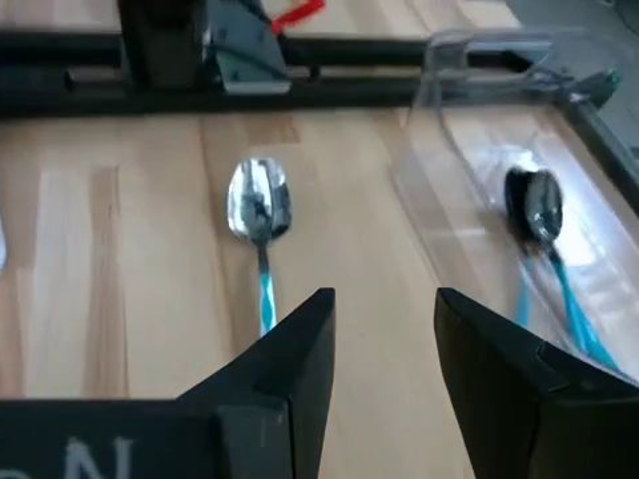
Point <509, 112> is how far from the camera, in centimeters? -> 40.3 centimeters, roughly.
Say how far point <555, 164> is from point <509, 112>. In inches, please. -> Approximately 2.7 inches.
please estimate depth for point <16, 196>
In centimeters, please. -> The camera is 27.1 centimeters from point <16, 196>.
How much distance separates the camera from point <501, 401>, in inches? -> Estimated at 2.8 inches.
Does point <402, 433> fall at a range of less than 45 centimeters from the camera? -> Yes
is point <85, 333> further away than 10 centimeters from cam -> Yes
